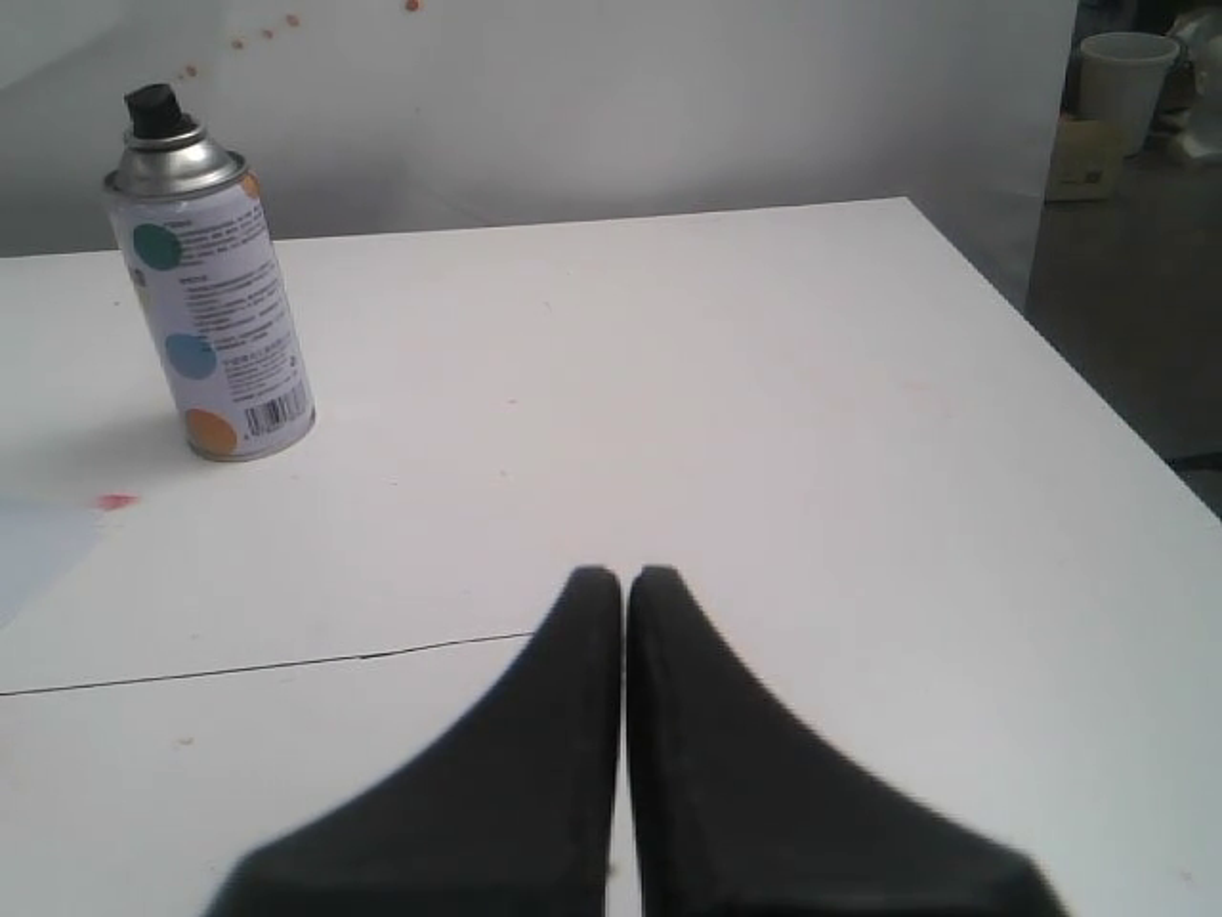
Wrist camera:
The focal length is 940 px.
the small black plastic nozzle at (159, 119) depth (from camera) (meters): 0.387
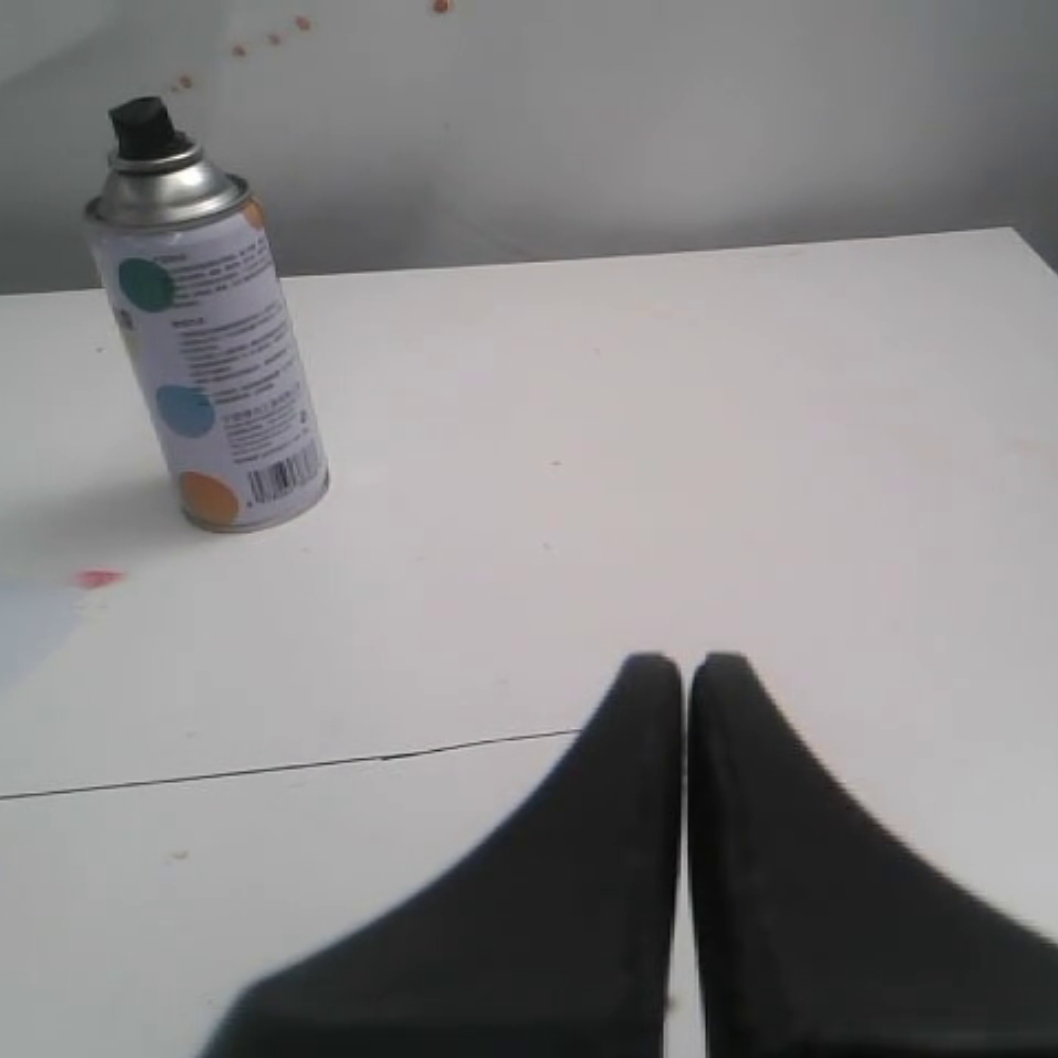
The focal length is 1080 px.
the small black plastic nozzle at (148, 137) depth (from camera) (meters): 0.387
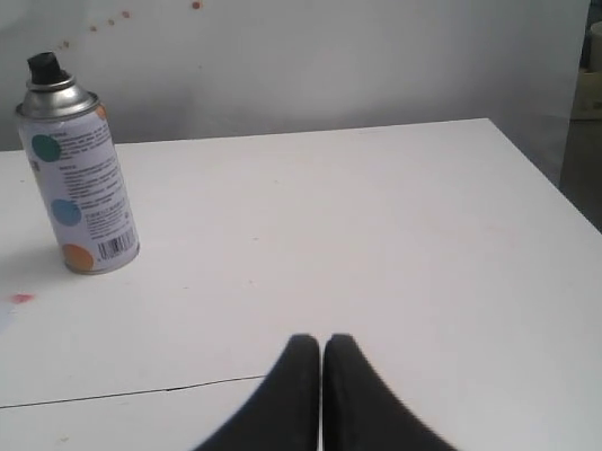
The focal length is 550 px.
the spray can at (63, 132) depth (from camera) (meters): 0.390
